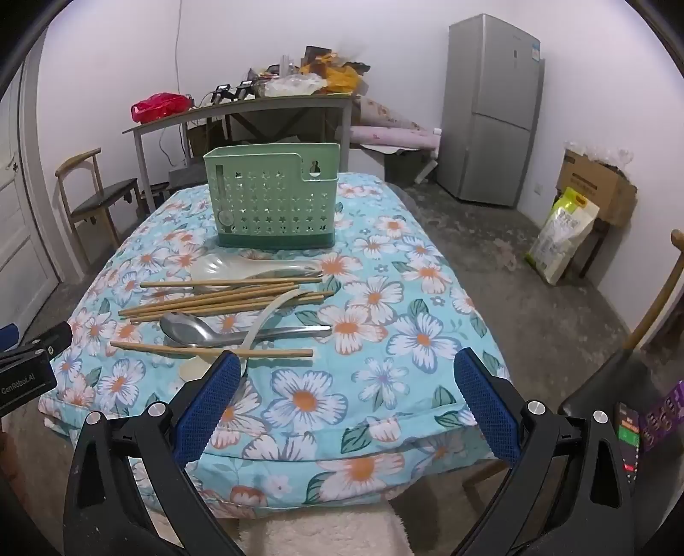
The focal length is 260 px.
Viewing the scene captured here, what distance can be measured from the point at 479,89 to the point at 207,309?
6.679 feet

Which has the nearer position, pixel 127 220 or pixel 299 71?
pixel 299 71

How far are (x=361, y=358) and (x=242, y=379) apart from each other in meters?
0.106

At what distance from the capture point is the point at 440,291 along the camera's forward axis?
30.2cm

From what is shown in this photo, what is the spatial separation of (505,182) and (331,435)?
2263mm

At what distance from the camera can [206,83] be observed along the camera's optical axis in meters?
1.589

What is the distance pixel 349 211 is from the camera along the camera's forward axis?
44.2 cm

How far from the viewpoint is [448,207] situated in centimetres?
178.5

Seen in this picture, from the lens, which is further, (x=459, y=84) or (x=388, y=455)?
(x=459, y=84)

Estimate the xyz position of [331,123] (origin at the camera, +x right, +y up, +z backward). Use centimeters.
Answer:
(-13.8, 118.7, -173.6)

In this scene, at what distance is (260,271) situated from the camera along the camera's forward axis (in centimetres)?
30.9

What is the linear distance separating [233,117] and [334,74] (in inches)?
36.10

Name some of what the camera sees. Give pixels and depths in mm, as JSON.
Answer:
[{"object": "green perforated plastic holder", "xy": [274, 201], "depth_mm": 318}, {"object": "loose wooden chopsticks", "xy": [222, 300], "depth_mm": 266}]

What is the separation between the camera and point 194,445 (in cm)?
6.1

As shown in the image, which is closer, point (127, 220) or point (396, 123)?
point (127, 220)

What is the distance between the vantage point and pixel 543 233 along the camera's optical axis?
3.774 feet

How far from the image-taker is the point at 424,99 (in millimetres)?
1834

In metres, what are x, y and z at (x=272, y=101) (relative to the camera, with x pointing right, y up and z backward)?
(-0.315, 0.733, -0.858)
